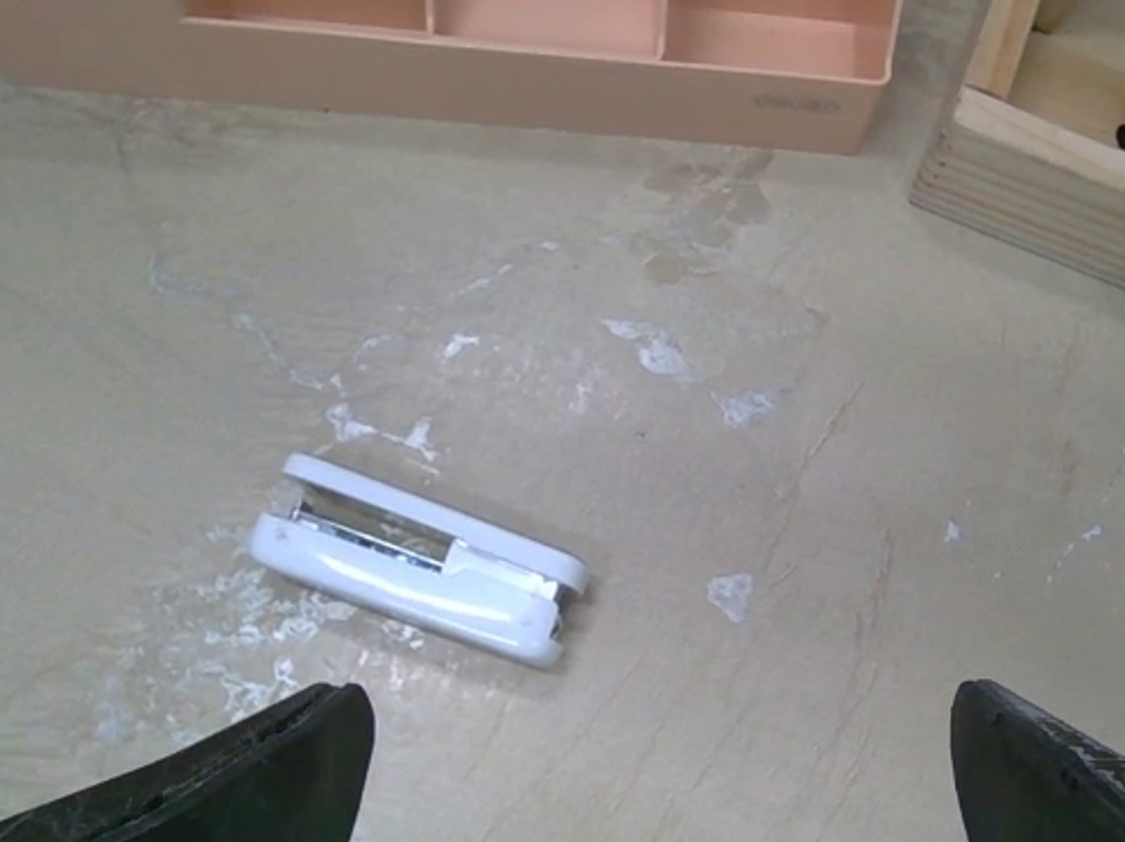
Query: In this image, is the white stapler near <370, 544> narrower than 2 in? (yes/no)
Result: Yes.
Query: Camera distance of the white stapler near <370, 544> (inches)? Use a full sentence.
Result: Measured from the camera, the white stapler near <370, 544> is 12.1 in away.
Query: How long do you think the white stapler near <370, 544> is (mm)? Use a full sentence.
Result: The longest side of the white stapler near <370, 544> is approximately 93 mm.
